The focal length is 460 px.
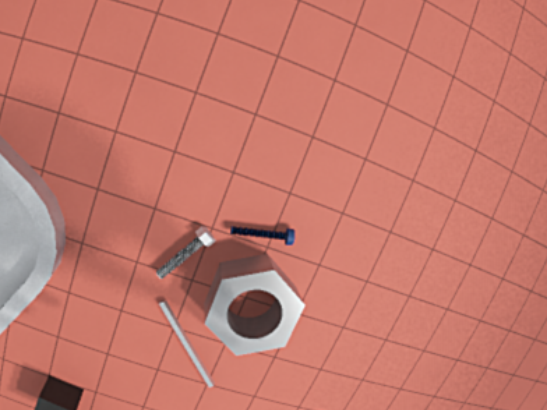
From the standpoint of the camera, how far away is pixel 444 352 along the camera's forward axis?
9.52 inches

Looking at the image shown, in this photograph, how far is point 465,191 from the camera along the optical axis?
0.716 feet

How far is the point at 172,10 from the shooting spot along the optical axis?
0.177 meters

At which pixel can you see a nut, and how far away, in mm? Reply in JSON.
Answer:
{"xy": [261, 325], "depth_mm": 208}

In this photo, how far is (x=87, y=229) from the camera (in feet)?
0.636

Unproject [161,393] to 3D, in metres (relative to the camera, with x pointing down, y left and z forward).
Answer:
(0.099, 0.057, 0.221)

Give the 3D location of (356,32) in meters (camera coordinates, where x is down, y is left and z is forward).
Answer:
(-0.075, -0.038, 0.191)

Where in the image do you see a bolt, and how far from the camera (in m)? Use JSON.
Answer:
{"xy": [187, 251], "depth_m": 0.198}

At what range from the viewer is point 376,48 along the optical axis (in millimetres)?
194

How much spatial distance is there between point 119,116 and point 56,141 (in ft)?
0.100

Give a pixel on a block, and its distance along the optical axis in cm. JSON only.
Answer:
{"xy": [56, 406], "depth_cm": 19.2}

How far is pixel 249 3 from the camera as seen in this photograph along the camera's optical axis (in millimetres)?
181

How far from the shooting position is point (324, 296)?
0.220 metres

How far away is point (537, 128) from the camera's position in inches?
8.54
